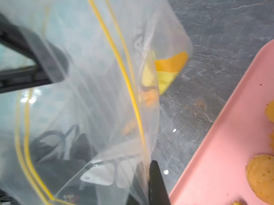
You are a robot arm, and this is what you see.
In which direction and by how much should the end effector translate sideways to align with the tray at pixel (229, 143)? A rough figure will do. Right by 4in.
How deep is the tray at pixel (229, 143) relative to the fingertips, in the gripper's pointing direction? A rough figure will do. 3in.
